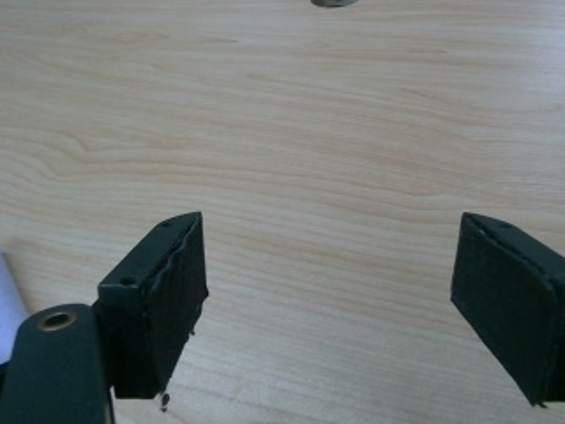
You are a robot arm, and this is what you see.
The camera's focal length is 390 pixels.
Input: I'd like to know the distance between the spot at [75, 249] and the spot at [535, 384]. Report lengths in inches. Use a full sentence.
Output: The spot at [75, 249] and the spot at [535, 384] sit about 8 inches from each other.
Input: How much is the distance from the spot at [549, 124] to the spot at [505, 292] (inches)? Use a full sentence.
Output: A straight line from the spot at [549, 124] to the spot at [505, 292] would be 8 inches long.
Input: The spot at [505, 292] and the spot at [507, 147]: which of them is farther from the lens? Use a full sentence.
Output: Ranking the spot at [505, 292] and the spot at [507, 147] by depth, the farther comes out as the spot at [507, 147].
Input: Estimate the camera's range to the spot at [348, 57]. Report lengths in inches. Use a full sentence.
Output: The distance from the camera to the spot at [348, 57] is 12 inches.
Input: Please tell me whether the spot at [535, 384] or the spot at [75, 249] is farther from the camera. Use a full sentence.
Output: Measured from the camera, the farther of the spot at [535, 384] and the spot at [75, 249] is the spot at [75, 249].
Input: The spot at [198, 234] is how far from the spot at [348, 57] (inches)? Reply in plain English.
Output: Straight-line distance, the spot at [348, 57] to the spot at [198, 234]: 10 inches.
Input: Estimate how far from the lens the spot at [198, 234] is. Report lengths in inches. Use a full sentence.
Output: In this image, the depth of the spot at [198, 234] is roughly 4 inches.
